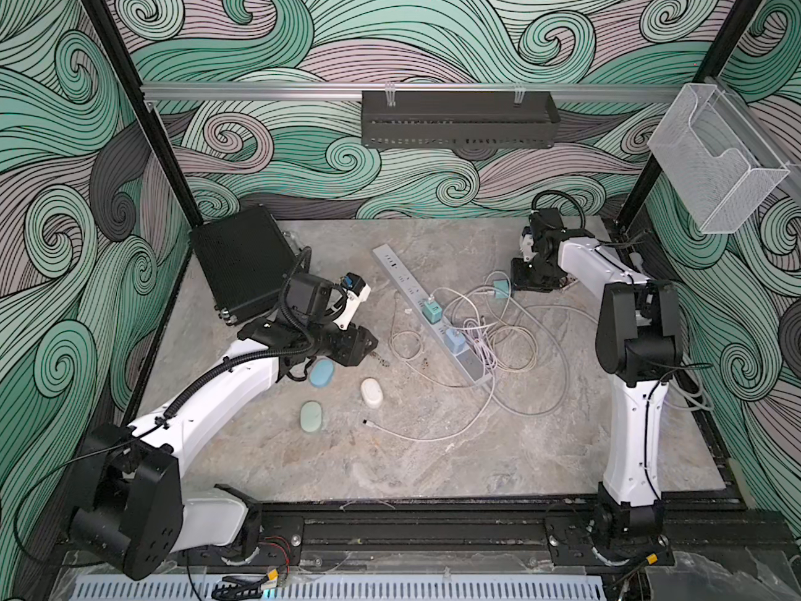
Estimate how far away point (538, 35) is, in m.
0.899
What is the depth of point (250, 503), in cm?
65.1
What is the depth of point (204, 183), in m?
1.184
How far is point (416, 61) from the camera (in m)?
0.925
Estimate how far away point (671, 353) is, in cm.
60.1
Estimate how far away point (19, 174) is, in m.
0.682
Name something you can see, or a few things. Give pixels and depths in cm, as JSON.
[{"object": "white usb cable", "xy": [449, 384], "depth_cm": 93.3}, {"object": "green earbud case", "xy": [312, 413], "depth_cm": 87.5}, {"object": "thin white earphone cable", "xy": [390, 334], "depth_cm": 100.7}, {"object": "white slotted cable duct", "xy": [178, 595], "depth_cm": 70.7}, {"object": "black base rail", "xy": [560, 530], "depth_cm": 75.2}, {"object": "white earbud case", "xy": [372, 391], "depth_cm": 90.2}]
